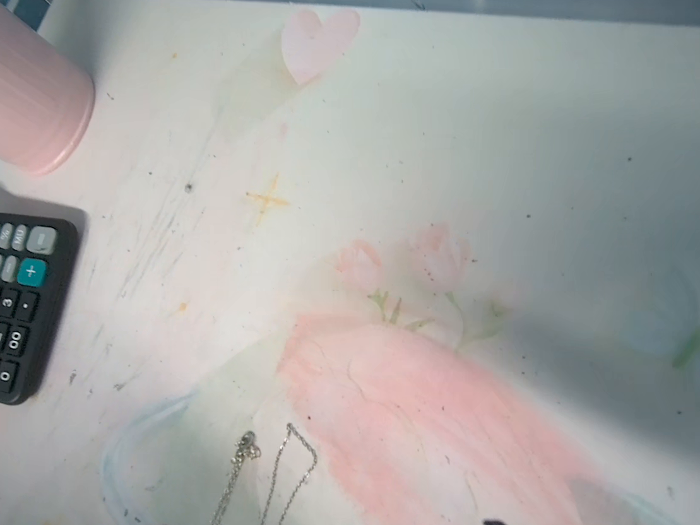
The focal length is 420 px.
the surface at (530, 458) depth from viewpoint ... 159 mm
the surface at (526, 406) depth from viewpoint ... 165 mm
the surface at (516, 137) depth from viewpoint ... 201 mm
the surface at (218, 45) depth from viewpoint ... 290 mm
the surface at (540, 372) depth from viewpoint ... 167 mm
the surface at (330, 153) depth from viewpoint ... 233 mm
